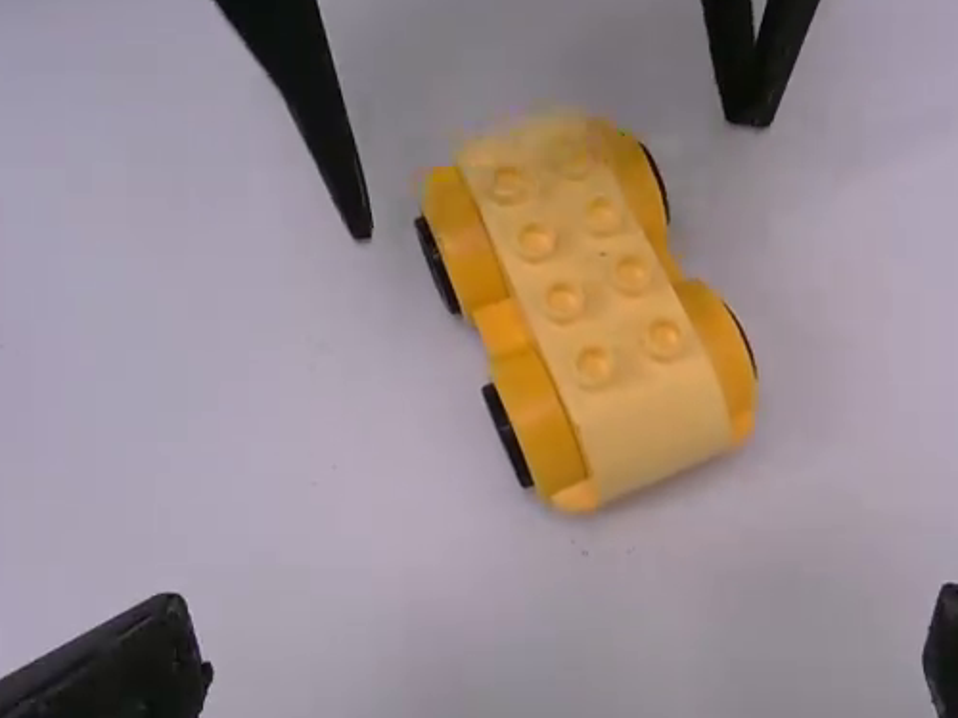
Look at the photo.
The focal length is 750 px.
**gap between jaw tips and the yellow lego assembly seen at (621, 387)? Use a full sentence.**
The gap from the gripper tips to the yellow lego assembly seen at (621, 387) is around 69 mm.

